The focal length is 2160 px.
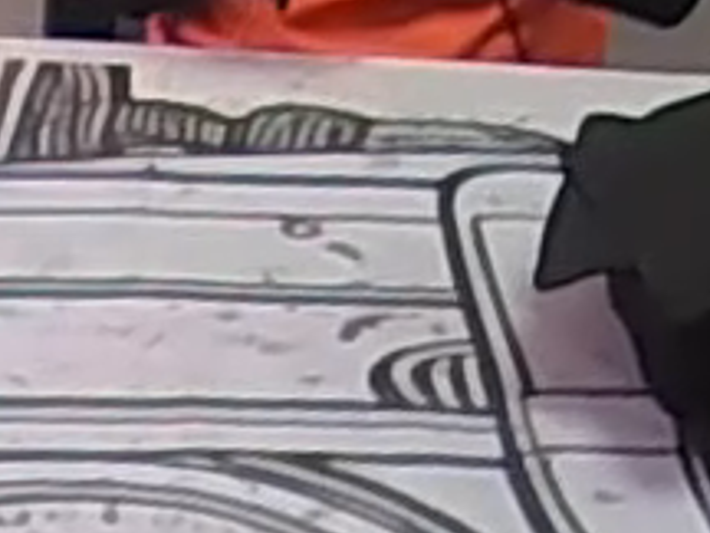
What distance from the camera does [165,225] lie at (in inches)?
44.07

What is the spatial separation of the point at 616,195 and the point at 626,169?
1.9 centimetres

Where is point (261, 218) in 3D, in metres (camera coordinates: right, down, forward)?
(-0.049, -0.025, 1.139)

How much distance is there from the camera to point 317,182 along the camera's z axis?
121.0 cm

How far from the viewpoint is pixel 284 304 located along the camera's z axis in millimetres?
1047

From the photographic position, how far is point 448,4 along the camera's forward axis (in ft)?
5.455

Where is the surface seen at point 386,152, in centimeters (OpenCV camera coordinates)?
(1.8, -6.6, 126.0)

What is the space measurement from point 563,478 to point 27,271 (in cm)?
31.3

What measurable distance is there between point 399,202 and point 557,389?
0.221 meters

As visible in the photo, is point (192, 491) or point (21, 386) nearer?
point (192, 491)

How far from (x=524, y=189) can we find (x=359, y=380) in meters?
0.261

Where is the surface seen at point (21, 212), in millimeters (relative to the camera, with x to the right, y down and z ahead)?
(-174, -28, 1140)

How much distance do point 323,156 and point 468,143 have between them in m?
0.090

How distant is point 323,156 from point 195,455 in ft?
1.246

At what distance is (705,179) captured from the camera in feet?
3.242

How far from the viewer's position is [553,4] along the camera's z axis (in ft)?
5.771

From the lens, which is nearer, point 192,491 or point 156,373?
point 192,491

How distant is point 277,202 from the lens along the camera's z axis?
1.178 metres

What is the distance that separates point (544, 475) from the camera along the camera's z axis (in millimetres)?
918

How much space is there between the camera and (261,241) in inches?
43.98
